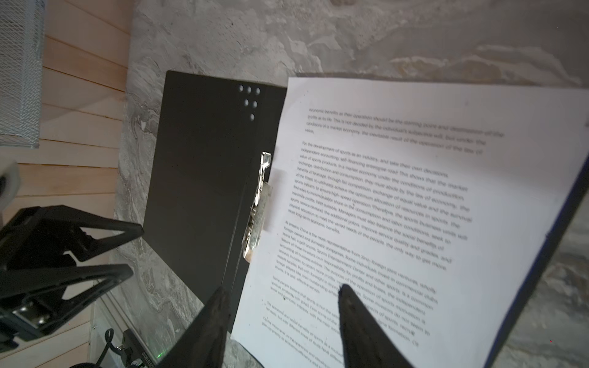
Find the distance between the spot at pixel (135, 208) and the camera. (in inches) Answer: 17.2
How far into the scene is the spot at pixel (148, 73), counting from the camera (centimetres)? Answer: 40.2
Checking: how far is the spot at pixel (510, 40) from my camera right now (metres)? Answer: 0.139
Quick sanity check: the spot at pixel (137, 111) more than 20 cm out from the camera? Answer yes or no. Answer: yes
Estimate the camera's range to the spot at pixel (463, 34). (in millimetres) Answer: 152
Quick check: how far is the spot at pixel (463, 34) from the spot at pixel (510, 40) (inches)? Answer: 1.1
